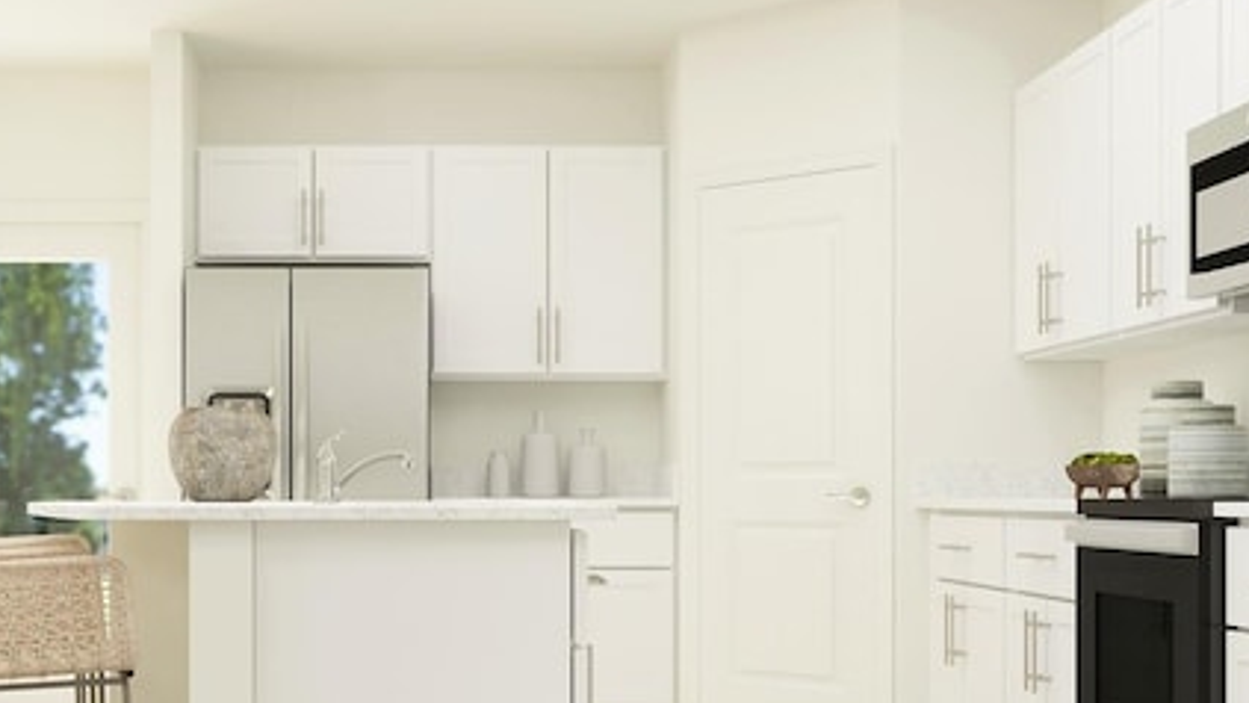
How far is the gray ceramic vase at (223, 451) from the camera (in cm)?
300.2
